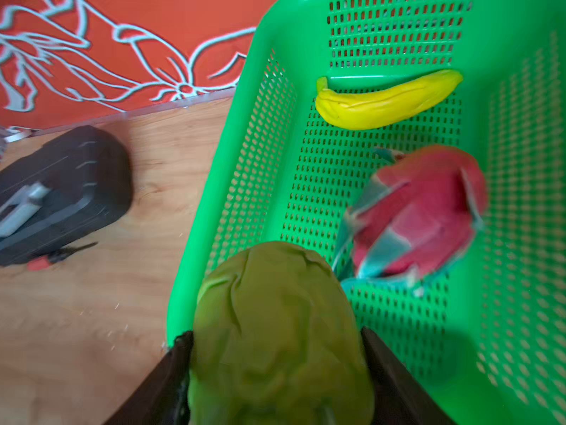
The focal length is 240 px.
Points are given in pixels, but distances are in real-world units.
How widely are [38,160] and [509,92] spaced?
1.910 ft

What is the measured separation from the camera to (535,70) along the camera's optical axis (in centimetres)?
18.3

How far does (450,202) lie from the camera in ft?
0.55

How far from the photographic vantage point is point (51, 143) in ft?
1.16

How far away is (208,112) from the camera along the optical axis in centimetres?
37.2

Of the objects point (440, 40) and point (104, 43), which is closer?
point (440, 40)

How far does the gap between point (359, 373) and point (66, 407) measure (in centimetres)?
42.4

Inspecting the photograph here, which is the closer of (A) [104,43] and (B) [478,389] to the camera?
(B) [478,389]

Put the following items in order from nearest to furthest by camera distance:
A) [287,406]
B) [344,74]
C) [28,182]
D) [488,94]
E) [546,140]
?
1. [287,406]
2. [546,140]
3. [488,94]
4. [344,74]
5. [28,182]

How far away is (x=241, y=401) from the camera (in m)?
0.07

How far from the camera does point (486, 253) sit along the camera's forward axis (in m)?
0.20

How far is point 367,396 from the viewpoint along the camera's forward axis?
7.5 centimetres

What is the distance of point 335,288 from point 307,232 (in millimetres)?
182

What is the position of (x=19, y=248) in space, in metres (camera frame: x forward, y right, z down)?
(0.341, -0.383, 0.049)

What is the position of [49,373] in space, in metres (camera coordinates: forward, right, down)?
(0.329, -0.322, 0.207)

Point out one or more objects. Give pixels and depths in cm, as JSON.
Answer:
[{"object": "green fruit", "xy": [278, 312], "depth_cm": 7.9}, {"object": "green basket", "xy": [535, 184], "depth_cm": 16.8}]

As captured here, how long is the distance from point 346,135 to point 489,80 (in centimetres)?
14.2

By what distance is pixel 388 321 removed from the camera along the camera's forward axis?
0.23m
